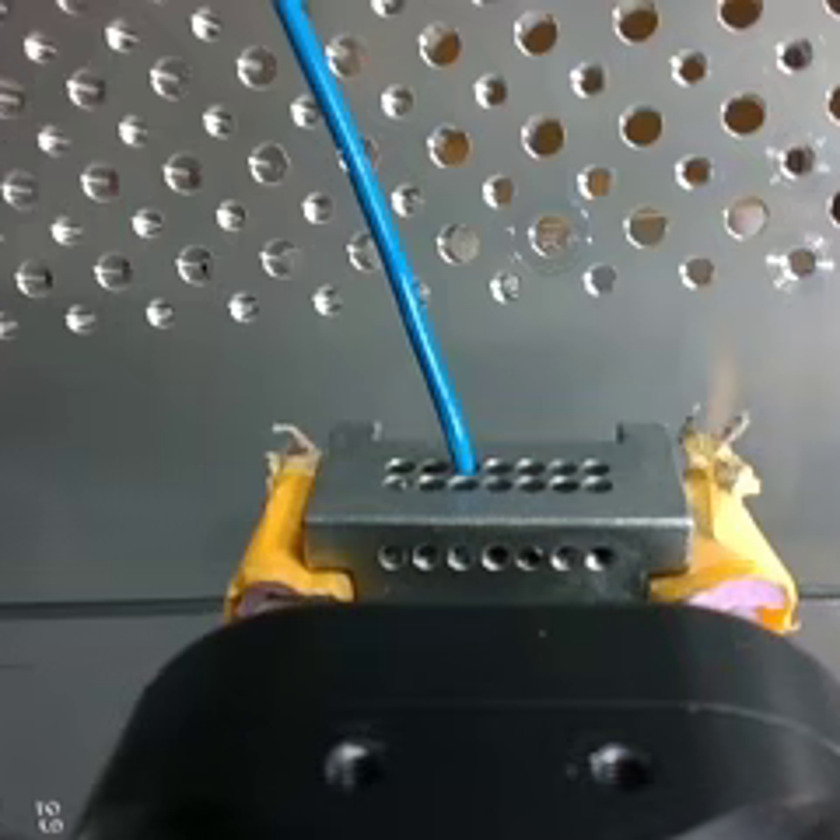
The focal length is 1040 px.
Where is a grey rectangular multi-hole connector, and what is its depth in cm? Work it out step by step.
Pixel: (561, 526)
Edge pixels: (309, 512), (687, 512)
Span in pixels = 687 - 309 = 378 px
Actual span ≈ 4.3 cm
Distance = focal length · actual span / span in pixels = 1040 · 4.3 / 378 = 11.8 cm
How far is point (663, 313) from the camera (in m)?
0.220
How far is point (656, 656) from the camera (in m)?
0.082
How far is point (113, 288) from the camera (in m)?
0.240
